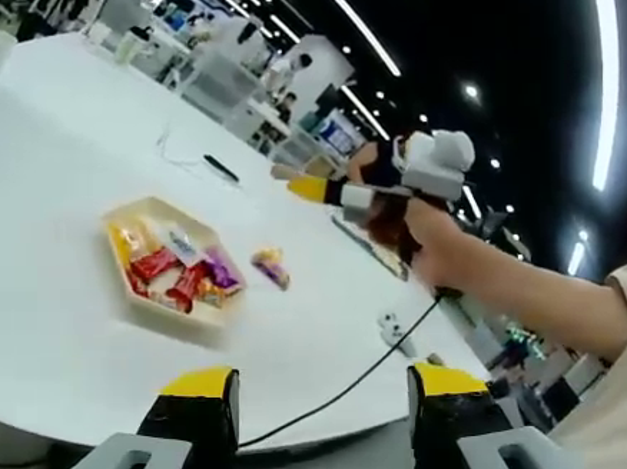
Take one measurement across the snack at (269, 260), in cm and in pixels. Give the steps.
Physical size ≈ 7.4 cm
Endpoints: (259, 251), (288, 276)
Size in the image = √((288 − 259)² + (276 − 251)²) = 38 px
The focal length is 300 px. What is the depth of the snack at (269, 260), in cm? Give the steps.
Distance from the camera = focal length × physical size ÷ size in the image = 300 × 7.4 ÷ 38 = 58.4 cm
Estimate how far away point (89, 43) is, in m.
0.63
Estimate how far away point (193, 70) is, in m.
1.64
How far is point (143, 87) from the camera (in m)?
0.80
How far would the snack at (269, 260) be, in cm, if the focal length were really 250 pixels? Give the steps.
Distance from the camera = focal length × physical size ÷ size in the image = 250 × 7.4 ÷ 38 = 48.7 cm
